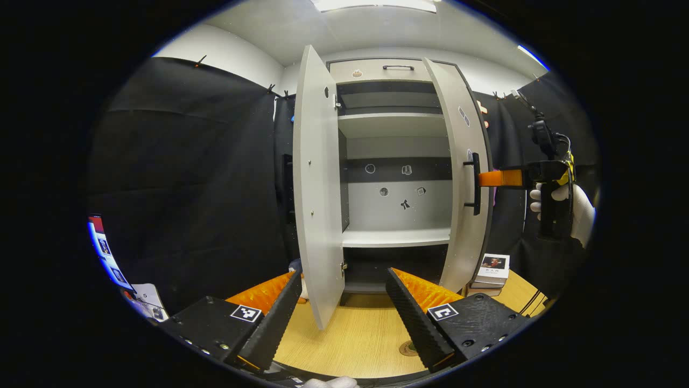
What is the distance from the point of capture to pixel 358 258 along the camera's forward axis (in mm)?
753

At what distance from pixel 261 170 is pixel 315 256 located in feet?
2.793

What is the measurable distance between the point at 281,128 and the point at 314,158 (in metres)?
0.956

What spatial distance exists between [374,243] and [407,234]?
0.152m

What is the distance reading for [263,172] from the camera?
37.75 inches

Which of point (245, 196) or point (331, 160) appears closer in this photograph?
point (331, 160)

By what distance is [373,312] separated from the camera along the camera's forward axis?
0.481 m

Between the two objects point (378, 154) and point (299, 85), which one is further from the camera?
point (378, 154)

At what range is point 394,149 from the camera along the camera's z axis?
69.2 cm

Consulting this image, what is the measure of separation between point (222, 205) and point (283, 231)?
1.642 feet

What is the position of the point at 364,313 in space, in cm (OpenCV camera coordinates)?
(7.5, 48.0, 48.0)

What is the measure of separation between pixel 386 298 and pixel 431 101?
94.4cm

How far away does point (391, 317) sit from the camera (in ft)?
1.456

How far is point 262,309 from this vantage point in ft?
0.255

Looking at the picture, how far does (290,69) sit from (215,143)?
4.917 feet

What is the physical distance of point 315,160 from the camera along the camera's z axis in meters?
0.308

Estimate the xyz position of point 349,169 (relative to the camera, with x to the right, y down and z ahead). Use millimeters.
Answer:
(24, -130, 733)

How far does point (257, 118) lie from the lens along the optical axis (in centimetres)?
87.8

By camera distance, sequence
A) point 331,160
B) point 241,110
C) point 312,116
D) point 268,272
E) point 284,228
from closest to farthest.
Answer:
point 312,116 < point 331,160 < point 241,110 < point 268,272 < point 284,228

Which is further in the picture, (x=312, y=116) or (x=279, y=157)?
(x=279, y=157)

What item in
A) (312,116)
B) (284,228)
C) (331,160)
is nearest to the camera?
(312,116)

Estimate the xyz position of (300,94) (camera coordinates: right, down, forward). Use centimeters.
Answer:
(-7.5, -19.9, 24.1)

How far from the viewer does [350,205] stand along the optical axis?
0.750 m
